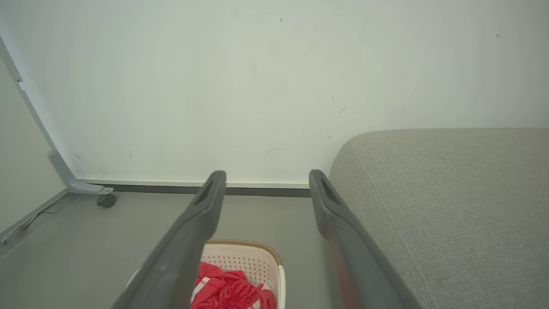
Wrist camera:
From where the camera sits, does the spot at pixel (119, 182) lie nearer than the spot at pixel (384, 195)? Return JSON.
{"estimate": false}
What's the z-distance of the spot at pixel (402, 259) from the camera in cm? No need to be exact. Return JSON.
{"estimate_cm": 25}
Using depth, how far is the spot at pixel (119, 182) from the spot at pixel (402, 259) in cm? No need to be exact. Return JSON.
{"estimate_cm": 103}
